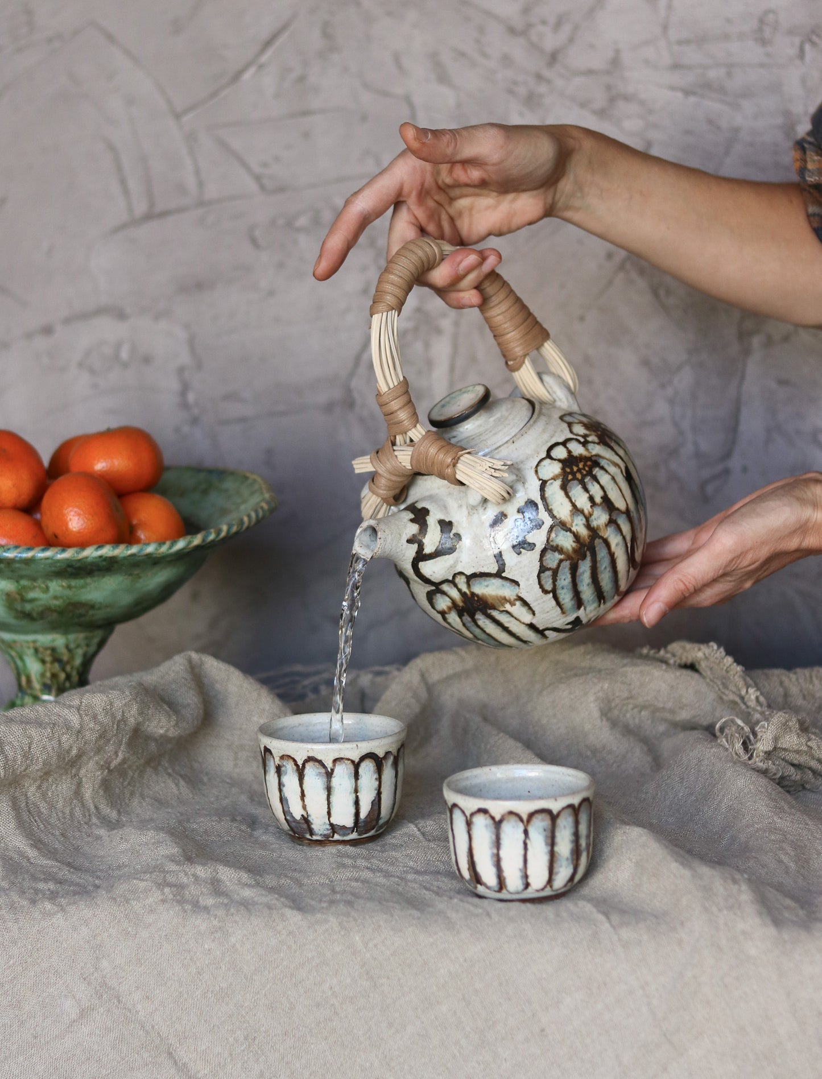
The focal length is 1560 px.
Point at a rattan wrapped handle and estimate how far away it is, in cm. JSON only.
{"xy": [397, 392], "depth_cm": 90.6}
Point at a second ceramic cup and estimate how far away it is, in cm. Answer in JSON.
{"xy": [520, 829], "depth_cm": 78.8}
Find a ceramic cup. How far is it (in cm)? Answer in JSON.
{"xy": [333, 774], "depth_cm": 86.7}
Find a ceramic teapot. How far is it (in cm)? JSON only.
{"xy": [499, 484], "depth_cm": 88.1}
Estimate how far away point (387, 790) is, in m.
0.887
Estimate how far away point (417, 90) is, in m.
1.390
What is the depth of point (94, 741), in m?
0.930
